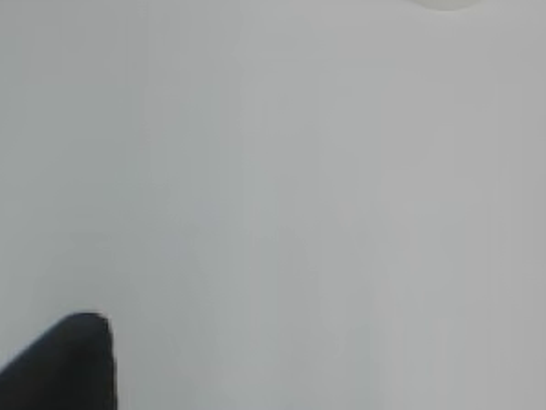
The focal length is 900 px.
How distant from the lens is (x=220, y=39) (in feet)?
1.65

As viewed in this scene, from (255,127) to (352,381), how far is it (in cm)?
14.8

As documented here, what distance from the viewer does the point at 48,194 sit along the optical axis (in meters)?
0.44

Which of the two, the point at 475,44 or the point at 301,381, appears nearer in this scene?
the point at 301,381

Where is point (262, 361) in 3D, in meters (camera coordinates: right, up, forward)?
(-0.004, -0.066, 0.386)

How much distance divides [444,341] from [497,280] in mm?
40

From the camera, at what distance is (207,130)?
46.3 centimetres

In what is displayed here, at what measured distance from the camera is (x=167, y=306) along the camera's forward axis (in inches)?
15.90

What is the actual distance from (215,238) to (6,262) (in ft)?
0.31

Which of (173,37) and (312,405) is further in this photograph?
(173,37)

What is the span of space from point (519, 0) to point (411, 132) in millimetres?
123

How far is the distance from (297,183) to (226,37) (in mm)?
112

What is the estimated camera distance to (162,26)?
51.0 cm

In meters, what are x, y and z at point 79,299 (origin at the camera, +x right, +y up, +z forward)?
(-0.084, -0.041, 0.408)

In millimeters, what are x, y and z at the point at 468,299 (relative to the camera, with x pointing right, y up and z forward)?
(87, -42, 399)

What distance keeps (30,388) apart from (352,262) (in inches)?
12.59

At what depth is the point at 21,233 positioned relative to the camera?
16.91 inches

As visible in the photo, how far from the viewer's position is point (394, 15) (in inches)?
20.12

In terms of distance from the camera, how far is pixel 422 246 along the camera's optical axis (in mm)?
417

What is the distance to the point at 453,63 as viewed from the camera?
0.49 metres
